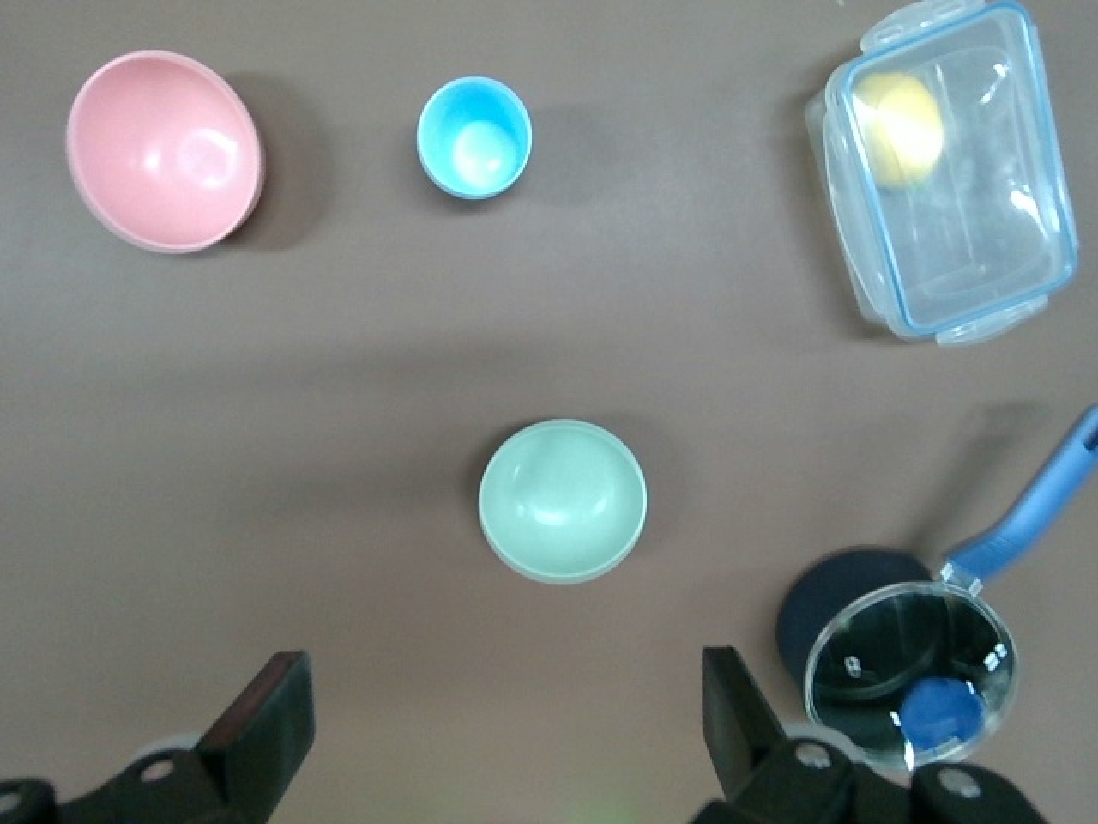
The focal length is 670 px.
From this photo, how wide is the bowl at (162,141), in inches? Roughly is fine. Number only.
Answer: 5
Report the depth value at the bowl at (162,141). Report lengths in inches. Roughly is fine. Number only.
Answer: 20
